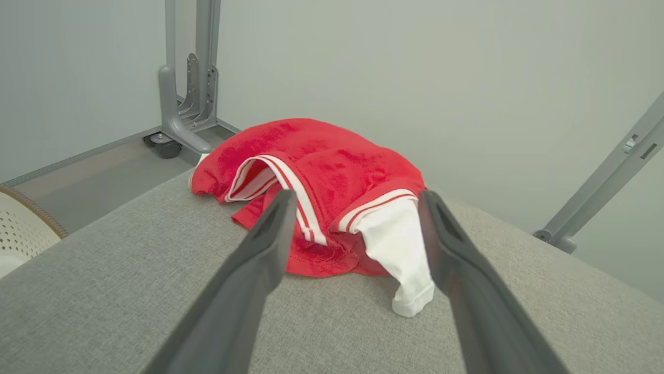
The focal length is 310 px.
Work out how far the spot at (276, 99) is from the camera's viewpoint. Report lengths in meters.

0.856 meters

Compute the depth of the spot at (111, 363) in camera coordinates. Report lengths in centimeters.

18.5 centimeters

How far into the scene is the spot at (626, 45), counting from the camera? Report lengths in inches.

18.4 inches

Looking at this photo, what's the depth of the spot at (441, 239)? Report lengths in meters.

0.081 meters

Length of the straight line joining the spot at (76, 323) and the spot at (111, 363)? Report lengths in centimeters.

3.9 centimeters

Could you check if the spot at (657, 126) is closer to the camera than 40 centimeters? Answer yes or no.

no

